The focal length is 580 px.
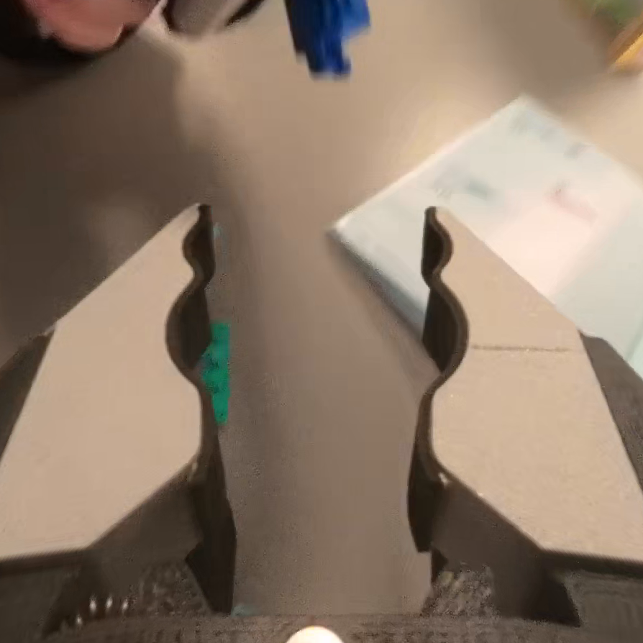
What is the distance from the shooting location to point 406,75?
0.288 meters

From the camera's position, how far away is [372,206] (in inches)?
9.34

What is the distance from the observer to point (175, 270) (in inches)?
4.24

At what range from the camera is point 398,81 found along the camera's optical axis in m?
0.284

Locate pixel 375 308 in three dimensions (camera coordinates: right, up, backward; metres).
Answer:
(0.020, 0.007, -0.220)

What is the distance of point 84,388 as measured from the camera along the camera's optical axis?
0.085 m

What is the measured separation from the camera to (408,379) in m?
0.213

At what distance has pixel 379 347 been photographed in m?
0.214

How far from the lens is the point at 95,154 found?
0.200 m

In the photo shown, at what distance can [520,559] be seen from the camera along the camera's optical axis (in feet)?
0.221
